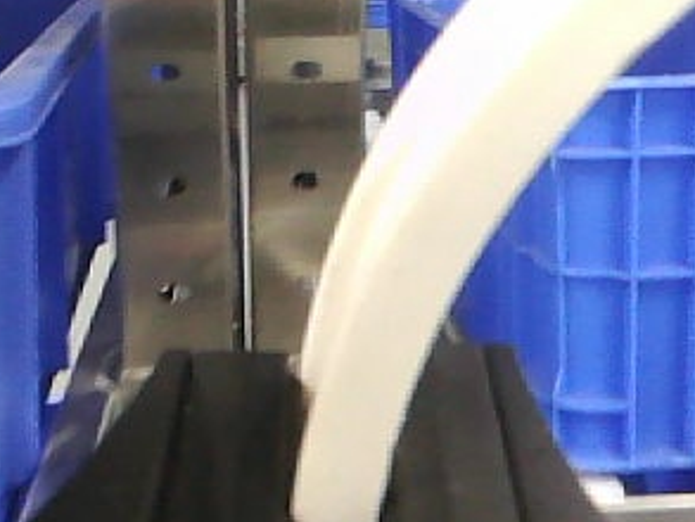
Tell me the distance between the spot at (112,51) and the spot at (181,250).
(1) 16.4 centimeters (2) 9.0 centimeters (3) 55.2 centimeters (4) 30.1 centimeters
2
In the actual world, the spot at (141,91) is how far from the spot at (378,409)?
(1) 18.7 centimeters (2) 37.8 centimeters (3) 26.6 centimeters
2
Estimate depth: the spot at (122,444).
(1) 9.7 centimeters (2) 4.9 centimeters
1
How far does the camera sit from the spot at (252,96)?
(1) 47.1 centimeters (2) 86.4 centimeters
1
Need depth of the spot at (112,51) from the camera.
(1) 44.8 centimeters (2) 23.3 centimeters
1
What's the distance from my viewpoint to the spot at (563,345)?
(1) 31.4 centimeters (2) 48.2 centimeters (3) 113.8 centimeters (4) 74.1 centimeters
2
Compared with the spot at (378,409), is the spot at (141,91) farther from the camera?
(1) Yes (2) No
1
